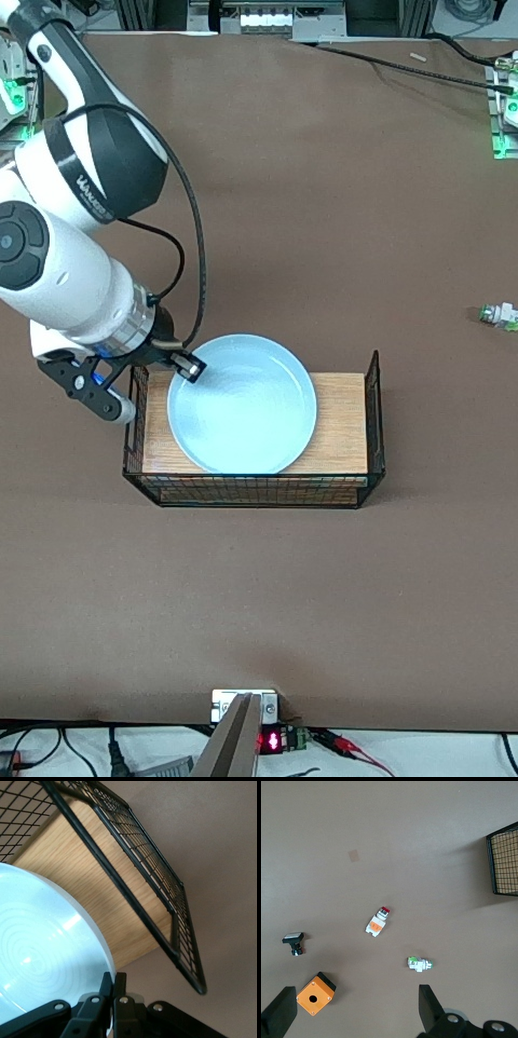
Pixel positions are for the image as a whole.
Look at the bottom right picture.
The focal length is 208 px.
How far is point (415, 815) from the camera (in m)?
0.539
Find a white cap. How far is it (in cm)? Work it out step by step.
Pixel: (294, 941)
Edge pixels: (292, 933), (292, 955)
Size in the image = 955 - 933 = 22 px
True size ≈ 6.5 cm
Distance = focal length * true size / size in the image = 208 * 6.5 / 22 = 61.5 cm
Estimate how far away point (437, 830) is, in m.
0.542
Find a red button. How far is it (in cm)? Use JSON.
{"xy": [378, 921], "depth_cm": 55.8}
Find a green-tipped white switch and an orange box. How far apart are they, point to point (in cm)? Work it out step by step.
Green-tipped white switch: pixel (419, 963), depth ≈ 56.5 cm
Orange box: pixel (315, 994), depth ≈ 55.6 cm
Gap in the image plane ≈ 29.1 cm
Depth gap = 56.5 - 55.6 = 0.9 cm
Distance = sqrt(gap in the image plane^2 + depth gap^2) = sqrt(29.1^2 + 0.9^2) = 29.1 cm
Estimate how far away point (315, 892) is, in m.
0.579
